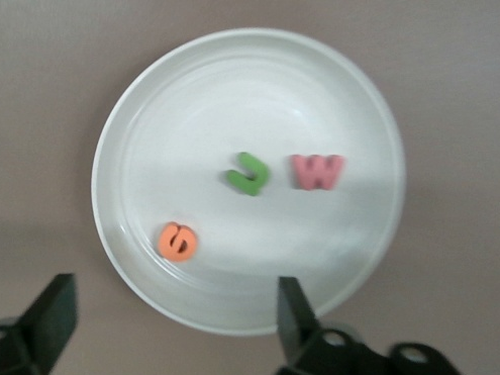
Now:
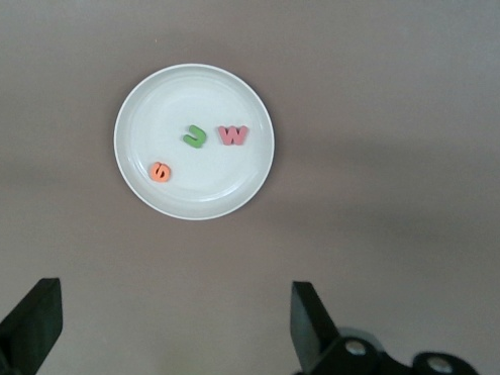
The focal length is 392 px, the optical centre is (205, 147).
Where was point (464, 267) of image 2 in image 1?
out of view
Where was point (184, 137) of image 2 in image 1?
[226, 175]
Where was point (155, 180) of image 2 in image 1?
[166, 257]
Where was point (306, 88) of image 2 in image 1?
[445, 89]
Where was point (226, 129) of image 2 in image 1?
[307, 161]
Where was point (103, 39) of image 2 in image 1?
out of view
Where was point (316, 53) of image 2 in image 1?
[466, 27]
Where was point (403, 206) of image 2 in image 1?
out of view
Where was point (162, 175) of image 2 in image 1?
[181, 247]
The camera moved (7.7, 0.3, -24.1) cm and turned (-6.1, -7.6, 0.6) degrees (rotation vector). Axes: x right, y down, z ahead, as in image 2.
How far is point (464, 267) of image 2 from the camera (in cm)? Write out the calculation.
In image 1: out of view, so can't triangulate
Estimated depth: about 52.5 cm
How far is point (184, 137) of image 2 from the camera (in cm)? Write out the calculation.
In image 1: (226, 175)
Lens distortion: small
With the camera's turn undone = (226, 175) rotated by (6.1, 7.6, -0.6) degrees = (279, 133)
Parallax in x = 279 - 184 = 95 px
Pixels from centre = 279 - 205 = 74 px
Depth = (focal length * move right - pixels from centre * move ahead) / parallax = (392 * 7.7 - 74 * (-24.1)) / 95 = (3018.4 - (-1783.4)) / 95 = 4801.8 / 95 = 50.5 cm
